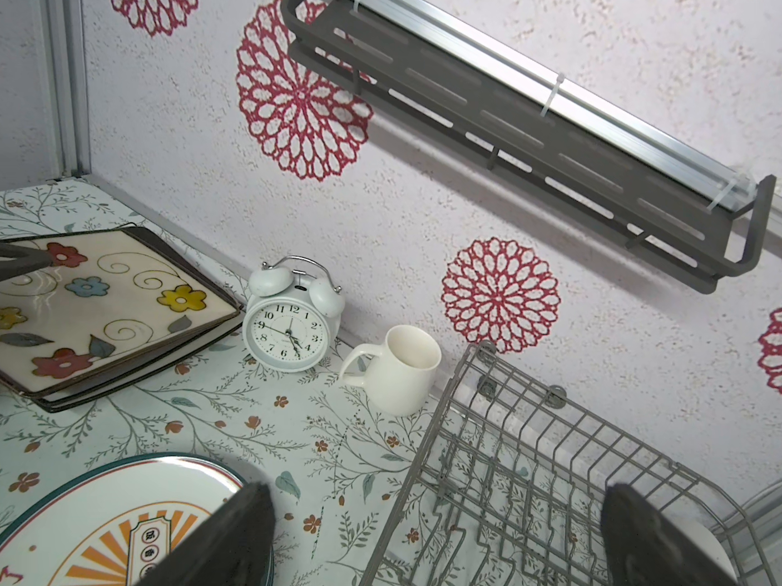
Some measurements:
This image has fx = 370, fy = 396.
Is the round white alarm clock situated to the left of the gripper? Yes
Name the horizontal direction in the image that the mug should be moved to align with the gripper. right
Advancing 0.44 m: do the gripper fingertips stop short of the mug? No
